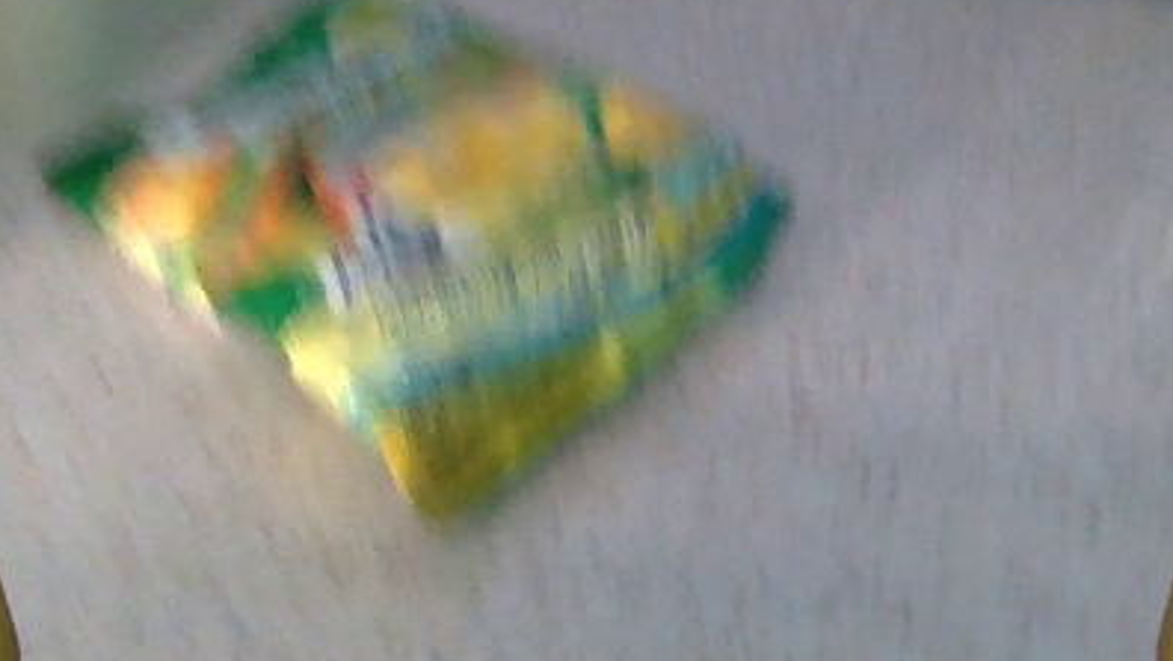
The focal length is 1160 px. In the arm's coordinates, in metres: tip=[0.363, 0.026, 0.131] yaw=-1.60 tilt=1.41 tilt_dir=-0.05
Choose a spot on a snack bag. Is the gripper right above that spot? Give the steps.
Snack bag: at (430, 232)
Going straight down, the gripper lands: below the picture
Error right in the picture: about -0.020 m
Error up in the picture: about 0.139 m
Picture right, in the arm's axes = (cos(yaw), sin(yaw)) = (cos(-1.60), sin(-1.60)) = (-0.029, -1.000)
Picture up, in the arm's axes = (-sin(yaw), cos(yaw)) = (1.000, -0.029)
Move = error right * picture right + error up * picture up = -0.020 * (-0.029, -1.000) + 0.139 * (1.000, -0.029) = (0.140, 0.016) m
New position = tip + move = (0.363, 0.026) + (0.140, 0.016) = (0.503, 0.042) m
Distance to move = sqrt(0.140^2 + 0.016^2) = 0.141 m
Lined up (within 0.02 m)? 0.141 >= 0.02, so no
